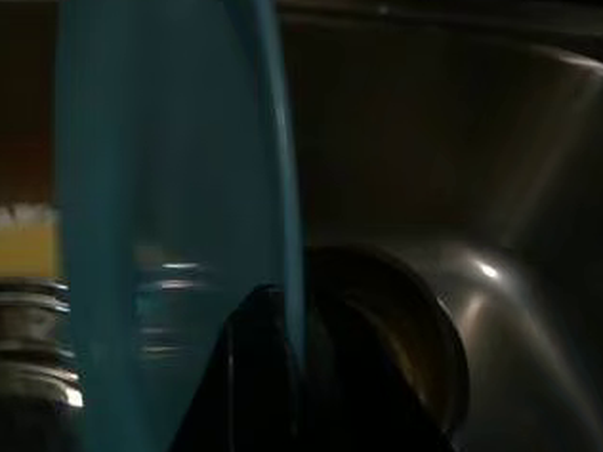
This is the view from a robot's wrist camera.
Question: How far does the camera sit from point 300,338?
A) 44 mm
B) 12 mm
C) 23 mm
D) 84 mm
Answer: D) 84 mm

Question: Is it more than 50 mm from the camera to point 216,369?
A) No
B) Yes
Answer: B) Yes

Question: Compare the depth of point 407,357 and point 499,20. Which is farther?
A) point 499,20
B) point 407,357
Answer: A) point 499,20

Question: What is the Euclidean distance between point 497,77 and point 407,357?
A) 832 mm
B) 404 mm
C) 196 mm
D) 1713 mm
Answer: C) 196 mm

Question: Can you estimate how far point 300,338 is from point 499,20?
A) 4711 mm
B) 996 mm
C) 2166 mm
D) 458 mm
Answer: D) 458 mm

Question: the depth at point 527,42?
A) 1079 mm
B) 500 mm
Answer: B) 500 mm

